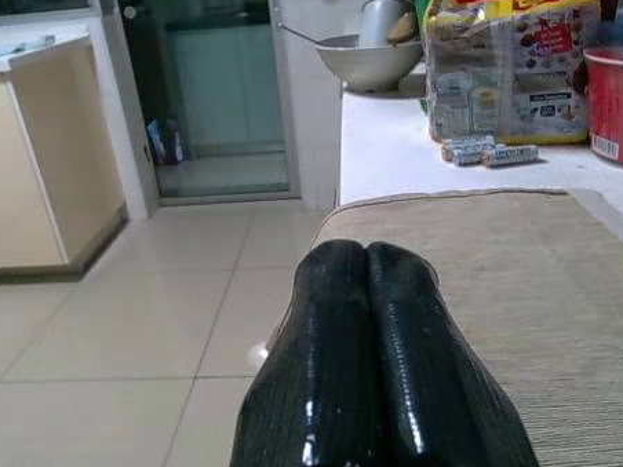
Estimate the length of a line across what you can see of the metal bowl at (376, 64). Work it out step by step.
Real size ≈ 12.1 cm
Opposite edges: (323, 60), (412, 68)
Apparent size = sqrt((412 - 323)^2 + (68 - 60)^2) = 89 px
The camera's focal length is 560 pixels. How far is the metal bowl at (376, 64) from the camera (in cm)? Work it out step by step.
Depth = focal length * real size / apparent size = 560 * 12.1 / 89 = 76.1 cm
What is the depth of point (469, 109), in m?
0.52
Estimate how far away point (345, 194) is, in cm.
44.9
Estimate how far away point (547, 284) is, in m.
0.30
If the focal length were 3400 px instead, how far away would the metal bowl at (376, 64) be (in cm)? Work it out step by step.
Depth = focal length * real size / apparent size = 3400 * 12.1 / 89 = 462.2 cm
